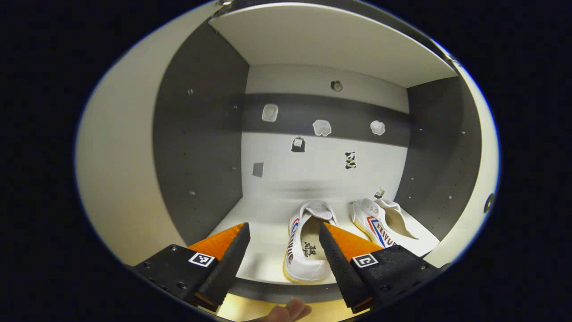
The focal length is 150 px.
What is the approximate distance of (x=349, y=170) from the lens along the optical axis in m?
0.35

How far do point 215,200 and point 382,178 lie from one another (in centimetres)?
42.7

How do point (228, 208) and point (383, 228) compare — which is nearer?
point (383, 228)

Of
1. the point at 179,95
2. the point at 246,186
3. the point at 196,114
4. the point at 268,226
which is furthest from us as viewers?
the point at 246,186

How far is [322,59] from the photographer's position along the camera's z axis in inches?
9.84

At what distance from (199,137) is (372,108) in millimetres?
387

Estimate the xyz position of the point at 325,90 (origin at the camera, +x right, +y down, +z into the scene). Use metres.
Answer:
(0.097, -0.203, 0.299)

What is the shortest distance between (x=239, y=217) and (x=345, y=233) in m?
0.25

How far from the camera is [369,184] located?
1.154 ft

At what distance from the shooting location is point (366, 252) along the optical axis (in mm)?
74

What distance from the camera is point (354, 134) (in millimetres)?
322

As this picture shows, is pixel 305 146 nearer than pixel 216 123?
No

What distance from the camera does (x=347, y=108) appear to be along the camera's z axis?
0.30 meters

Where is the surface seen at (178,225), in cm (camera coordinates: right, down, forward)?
(-13.7, 9.0, 12.8)

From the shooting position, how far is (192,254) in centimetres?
6.0

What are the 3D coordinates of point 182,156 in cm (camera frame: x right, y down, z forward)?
(-13.1, -1.0, 14.7)

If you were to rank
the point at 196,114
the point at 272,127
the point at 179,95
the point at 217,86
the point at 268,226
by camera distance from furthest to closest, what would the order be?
the point at 272,127 → the point at 268,226 → the point at 217,86 → the point at 196,114 → the point at 179,95

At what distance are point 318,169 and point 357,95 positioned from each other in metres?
0.24

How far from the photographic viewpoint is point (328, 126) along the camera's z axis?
32.5 cm

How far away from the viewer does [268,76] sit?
11.98 inches

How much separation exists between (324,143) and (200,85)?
298mm

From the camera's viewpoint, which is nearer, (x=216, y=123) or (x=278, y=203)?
(x=216, y=123)

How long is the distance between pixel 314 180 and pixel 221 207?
0.24m
